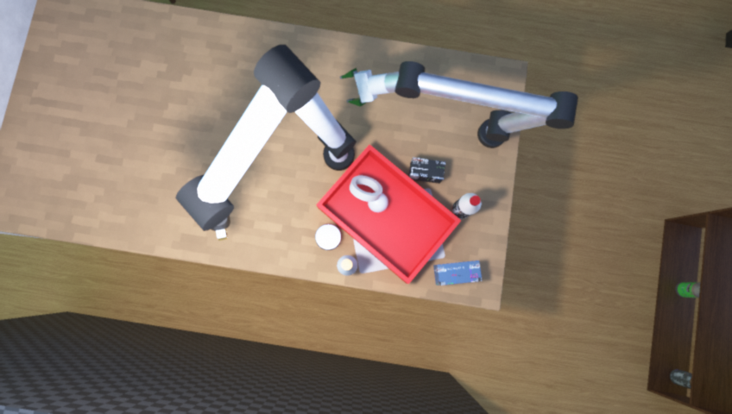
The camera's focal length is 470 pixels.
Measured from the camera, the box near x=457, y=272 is 146 cm away.
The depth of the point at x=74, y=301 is 214 cm.
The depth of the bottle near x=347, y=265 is 130 cm.
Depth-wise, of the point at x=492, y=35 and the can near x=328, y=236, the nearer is the can near x=328, y=236.
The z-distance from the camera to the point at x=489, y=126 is 149 cm.
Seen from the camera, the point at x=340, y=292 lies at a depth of 218 cm.
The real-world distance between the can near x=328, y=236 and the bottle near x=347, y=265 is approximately 23 cm.
